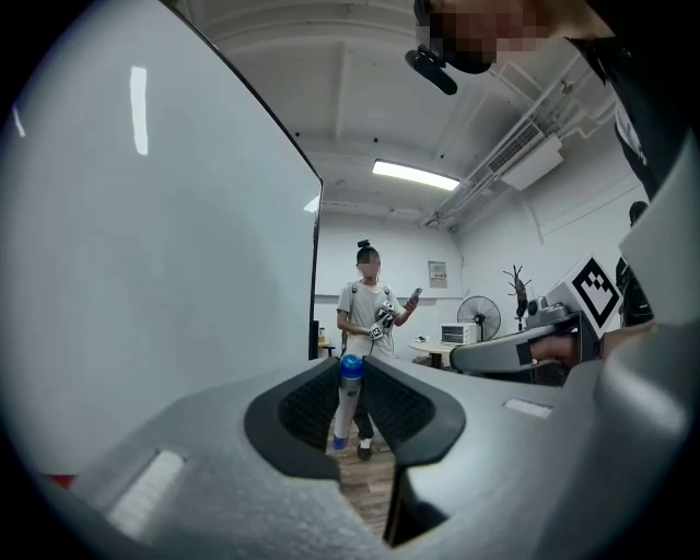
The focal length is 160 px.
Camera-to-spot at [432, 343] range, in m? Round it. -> The camera is 2.0 meters from the spot at [432, 343].
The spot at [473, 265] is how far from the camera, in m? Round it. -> Depth: 3.0 meters.
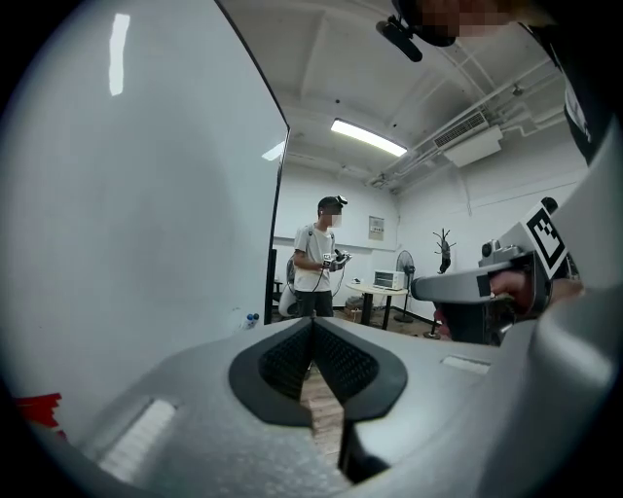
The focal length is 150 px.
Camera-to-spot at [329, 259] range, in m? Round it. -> The camera is 1.2 meters from the spot at [329, 259].
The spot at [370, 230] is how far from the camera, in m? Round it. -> Depth: 3.3 meters.
